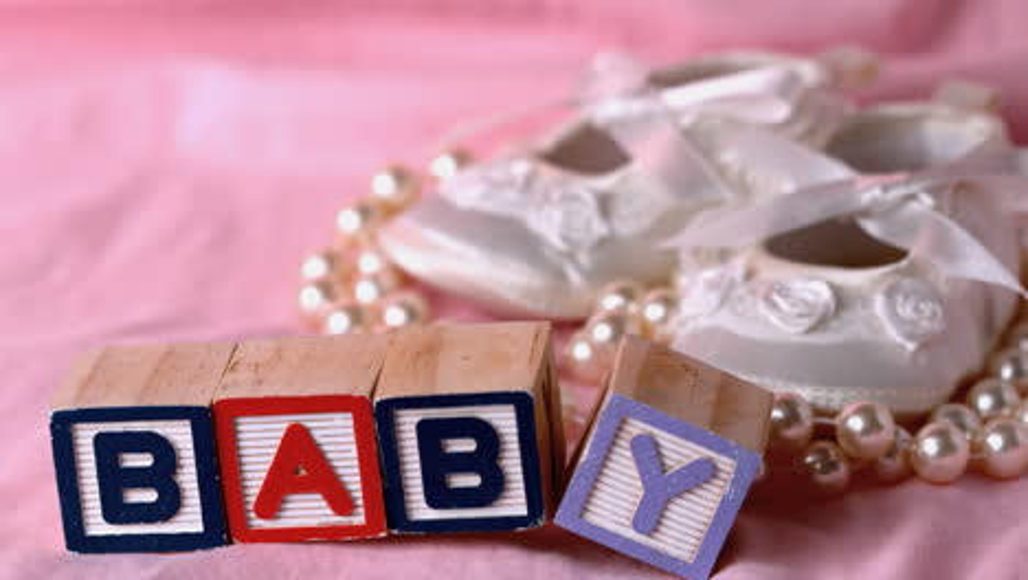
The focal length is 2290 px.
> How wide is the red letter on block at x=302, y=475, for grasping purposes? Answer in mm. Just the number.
15
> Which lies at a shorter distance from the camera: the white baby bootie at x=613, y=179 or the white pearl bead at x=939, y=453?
white pearl bead
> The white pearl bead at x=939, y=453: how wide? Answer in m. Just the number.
0.011
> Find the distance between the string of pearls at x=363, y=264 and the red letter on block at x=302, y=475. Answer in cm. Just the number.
13.3
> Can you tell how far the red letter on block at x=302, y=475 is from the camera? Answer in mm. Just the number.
399
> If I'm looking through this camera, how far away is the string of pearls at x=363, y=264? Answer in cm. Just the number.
52.6
